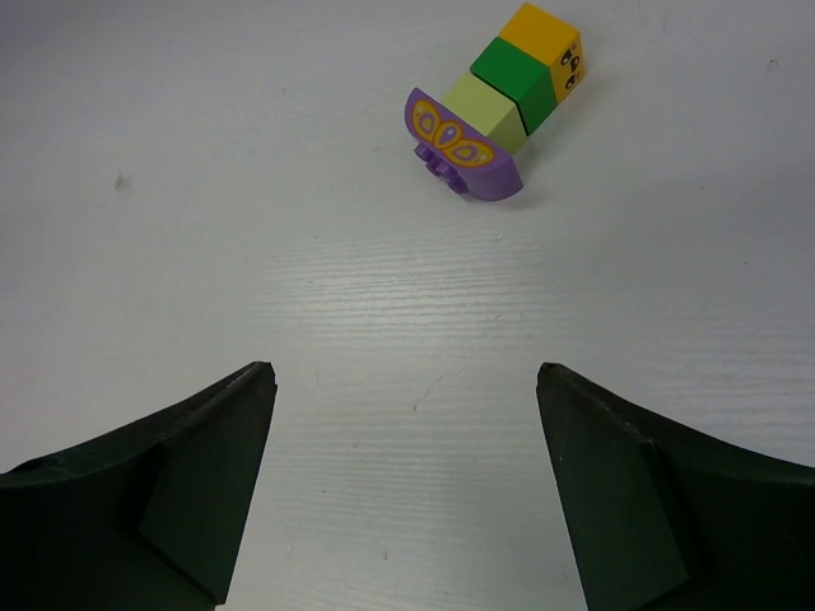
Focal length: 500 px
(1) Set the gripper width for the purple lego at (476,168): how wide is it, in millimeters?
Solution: Best guess: 27 millimeters.
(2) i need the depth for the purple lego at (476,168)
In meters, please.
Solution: 0.216 meters or so.
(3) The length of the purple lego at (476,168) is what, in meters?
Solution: It measures roughly 0.061 meters.
